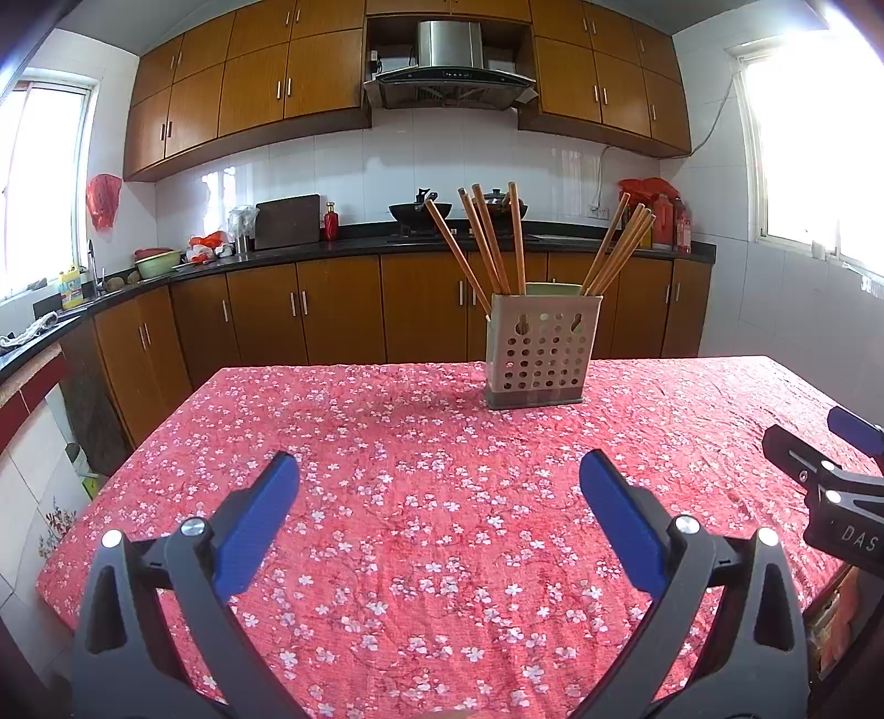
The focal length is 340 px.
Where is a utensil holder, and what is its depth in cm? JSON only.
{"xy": [541, 333], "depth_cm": 38.1}
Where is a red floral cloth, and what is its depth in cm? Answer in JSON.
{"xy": [440, 562], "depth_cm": 21.7}
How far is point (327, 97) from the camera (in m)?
1.249
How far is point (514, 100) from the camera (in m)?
1.483
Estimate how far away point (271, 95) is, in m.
1.193
